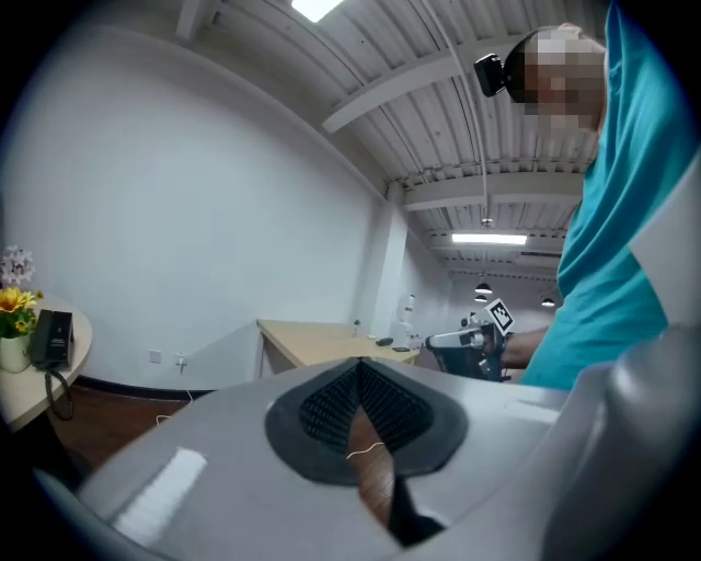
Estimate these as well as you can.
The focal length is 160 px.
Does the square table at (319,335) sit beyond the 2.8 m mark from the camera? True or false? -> False.
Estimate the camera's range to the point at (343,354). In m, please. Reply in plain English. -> The point at (343,354) sits about 0.92 m away.
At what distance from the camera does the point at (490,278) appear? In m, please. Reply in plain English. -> It's 4.44 m away.
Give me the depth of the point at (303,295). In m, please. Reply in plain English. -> I'd say 1.50 m.
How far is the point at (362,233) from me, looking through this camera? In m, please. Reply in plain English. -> About 2.00 m from the camera.
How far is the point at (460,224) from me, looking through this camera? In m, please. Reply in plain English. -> 2.77 m, roughly.
